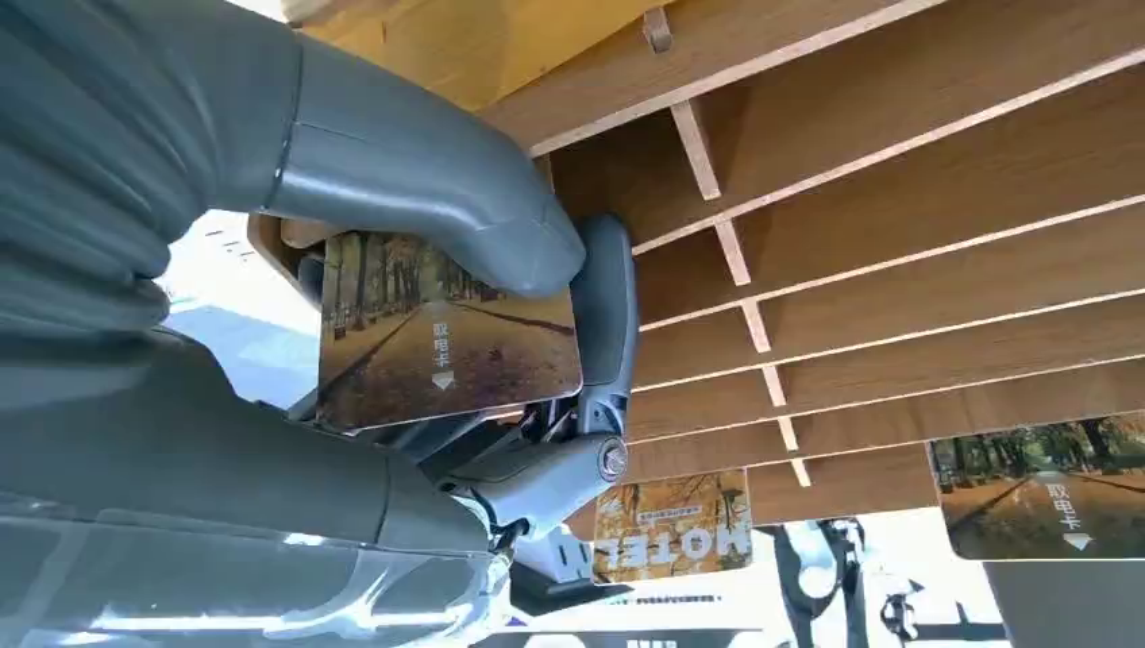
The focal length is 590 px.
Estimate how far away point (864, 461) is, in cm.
21.2
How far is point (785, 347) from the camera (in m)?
0.160
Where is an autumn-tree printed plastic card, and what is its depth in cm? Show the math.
Location: (674, 523)
Opposite edges: (594, 536), (750, 517)
Span in the image = √((750 - 594)² + (536 - 517)²) = 157 px
Physical span ≈ 5.5 cm
Distance = focal length · physical span / span in the image = 590 · 5.5 / 157 = 20.7 cm
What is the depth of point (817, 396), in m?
0.176
